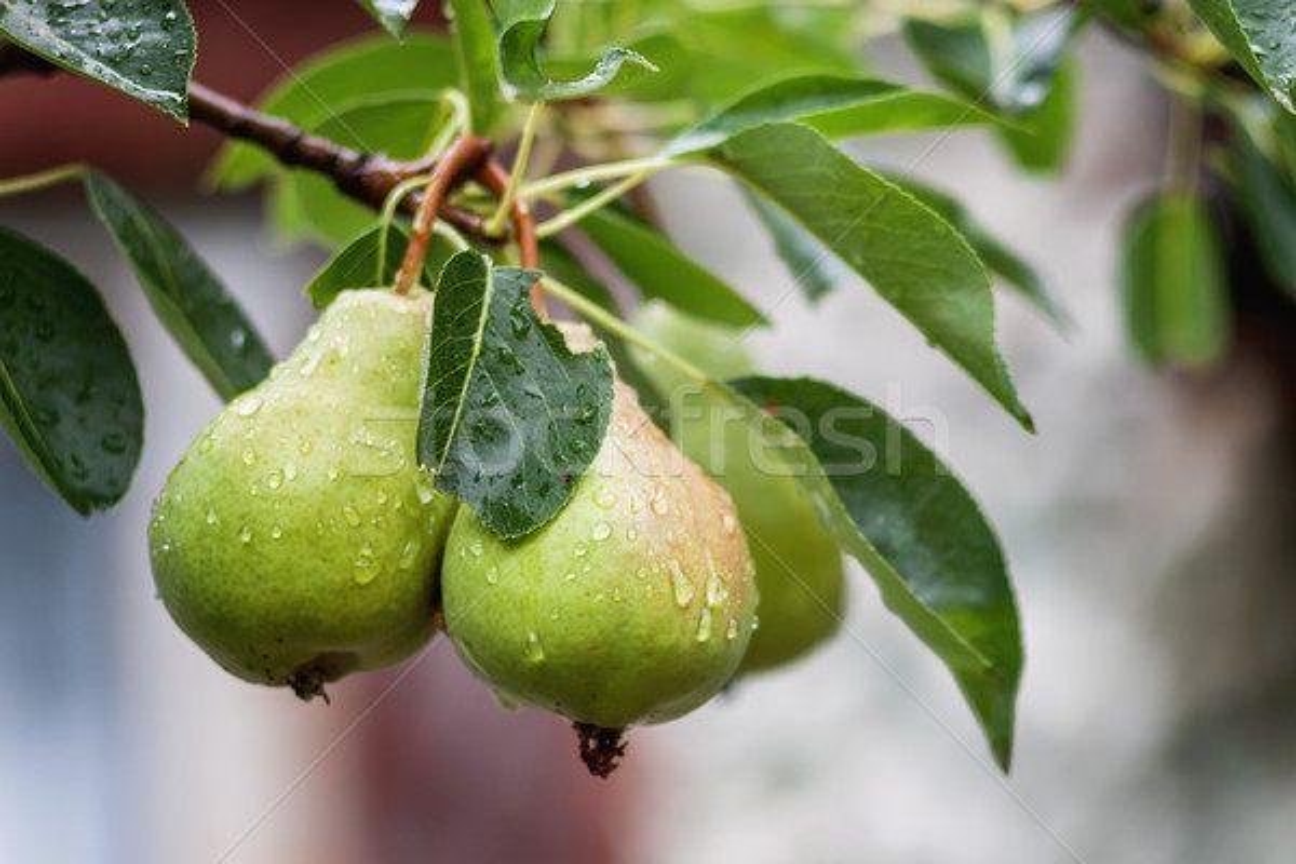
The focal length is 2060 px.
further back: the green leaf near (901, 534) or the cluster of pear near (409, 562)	green leaf
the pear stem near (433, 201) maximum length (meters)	0.034
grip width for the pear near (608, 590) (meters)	0.055
